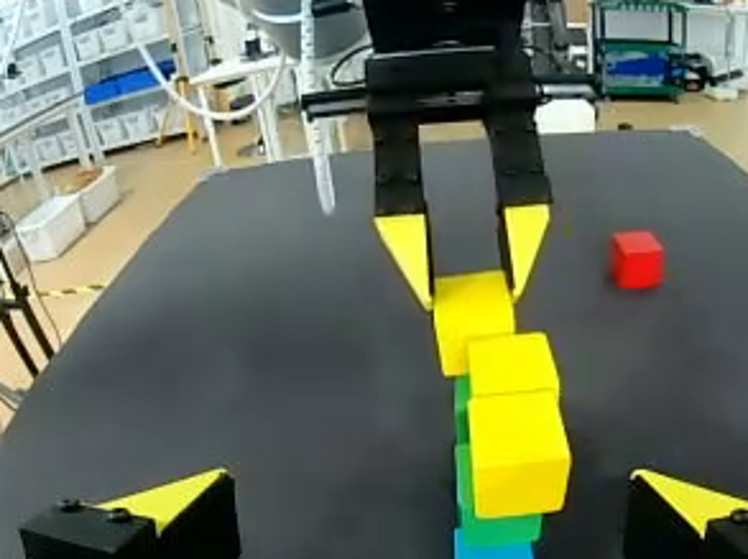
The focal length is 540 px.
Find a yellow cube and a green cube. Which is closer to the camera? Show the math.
Yellow cube: pixel (516, 430), depth ≈ 16.5 cm
Green cube: pixel (481, 532), depth ≈ 18.7 cm
Compare the depths: 16.5 < 18.7
Answer: yellow cube
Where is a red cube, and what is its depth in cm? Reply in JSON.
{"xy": [634, 251], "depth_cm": 36.7}
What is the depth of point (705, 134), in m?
2.992
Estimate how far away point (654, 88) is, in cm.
376.8
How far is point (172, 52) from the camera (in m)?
3.623
